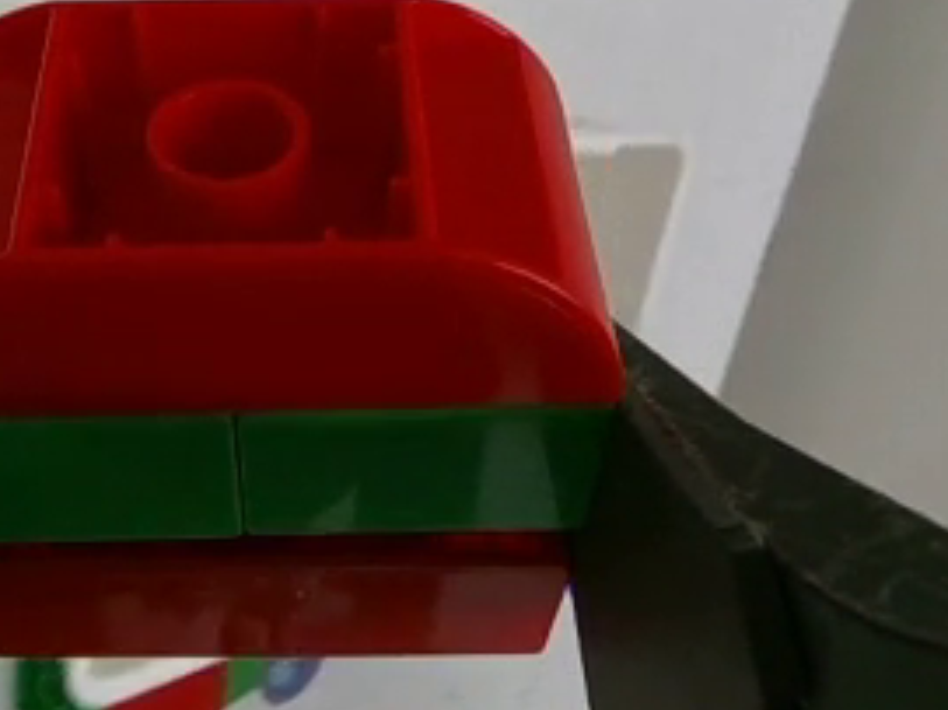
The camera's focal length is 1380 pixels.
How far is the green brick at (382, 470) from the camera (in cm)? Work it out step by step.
Actual span ≈ 3.0 cm
Edge pixels: (243, 473), (596, 467)
Span in pixels = √((596 - 243)² + (473 - 467)²) = 353 px
Distance from the camera = focal length × actual span / span in pixels = 1380 × 3.0 / 353 = 11.7 cm
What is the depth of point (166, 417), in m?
0.111
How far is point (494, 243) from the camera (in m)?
0.105
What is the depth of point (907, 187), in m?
0.905
